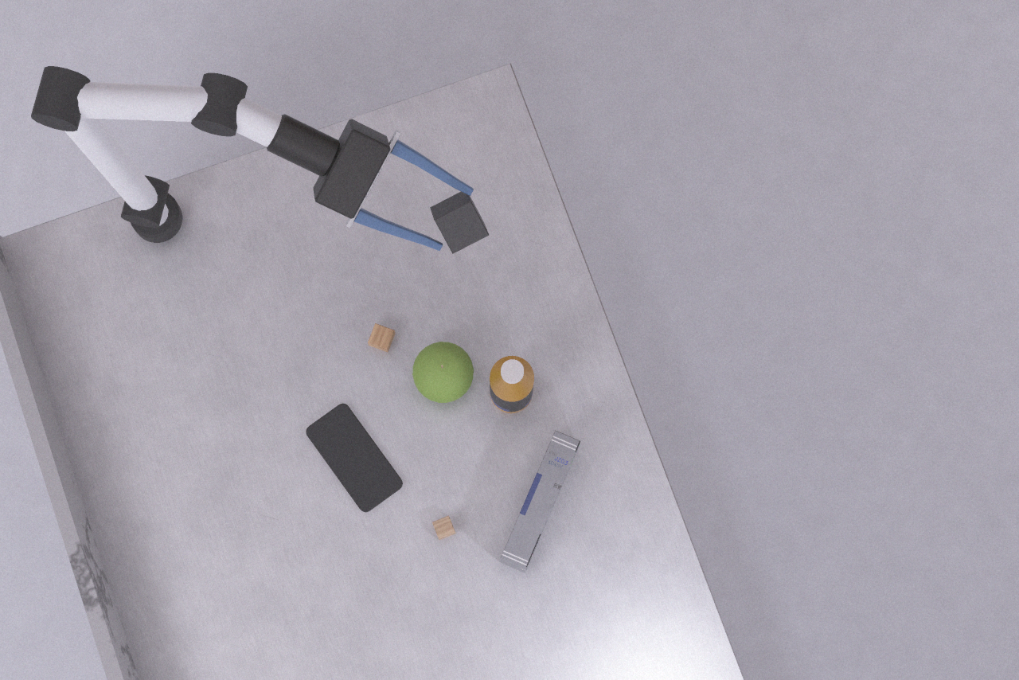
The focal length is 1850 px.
Seen from the camera, the box at (540, 502) lies at a depth of 2.45m.
The picture puts the phone at (354, 457) at a depth of 2.53m.
The estimated depth of the block at (443, 527) from the camera is 2.50m.
Looking at the spot at (656, 17) and the spot at (575, 452), what sits nearer the lens is the spot at (575, 452).
